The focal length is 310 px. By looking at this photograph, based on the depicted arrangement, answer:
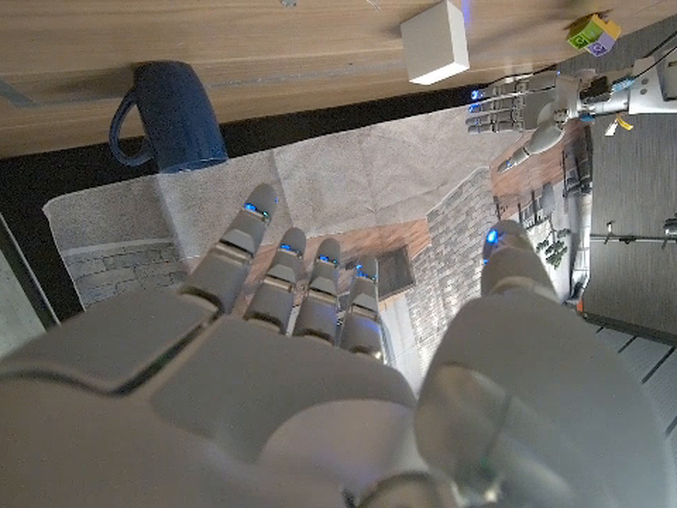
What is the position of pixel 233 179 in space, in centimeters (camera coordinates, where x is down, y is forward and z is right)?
(-14.6, 70.3, -22.0)

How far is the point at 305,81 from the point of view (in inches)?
21.98

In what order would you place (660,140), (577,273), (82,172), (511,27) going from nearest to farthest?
(511,27), (82,172), (577,273), (660,140)

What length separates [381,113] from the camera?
84.8 centimetres

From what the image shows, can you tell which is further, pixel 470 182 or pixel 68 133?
pixel 470 182

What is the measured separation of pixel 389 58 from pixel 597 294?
2.261 meters

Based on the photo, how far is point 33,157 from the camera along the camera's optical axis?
2.062 feet

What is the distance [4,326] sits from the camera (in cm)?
66.7

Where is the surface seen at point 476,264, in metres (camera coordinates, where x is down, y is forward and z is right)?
(0.033, 1.005, 0.466)

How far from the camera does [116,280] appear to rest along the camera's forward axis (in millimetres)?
653

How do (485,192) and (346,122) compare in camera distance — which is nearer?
(346,122)

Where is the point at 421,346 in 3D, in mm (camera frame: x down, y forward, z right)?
(268, 948, 261)

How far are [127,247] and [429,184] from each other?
29.12 inches

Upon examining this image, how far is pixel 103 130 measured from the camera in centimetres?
58.6

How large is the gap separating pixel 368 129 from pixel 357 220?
0.723 ft

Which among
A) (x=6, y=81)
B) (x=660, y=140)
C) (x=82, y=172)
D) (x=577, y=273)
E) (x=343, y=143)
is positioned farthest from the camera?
(x=660, y=140)

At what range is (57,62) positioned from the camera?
34.2 centimetres

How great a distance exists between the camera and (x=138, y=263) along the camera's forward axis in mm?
664

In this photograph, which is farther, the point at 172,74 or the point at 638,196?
the point at 638,196

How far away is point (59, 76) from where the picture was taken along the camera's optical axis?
368 millimetres

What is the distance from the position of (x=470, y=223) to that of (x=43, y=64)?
0.961 meters

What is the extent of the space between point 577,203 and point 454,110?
28.68 inches

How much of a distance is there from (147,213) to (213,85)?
0.296m
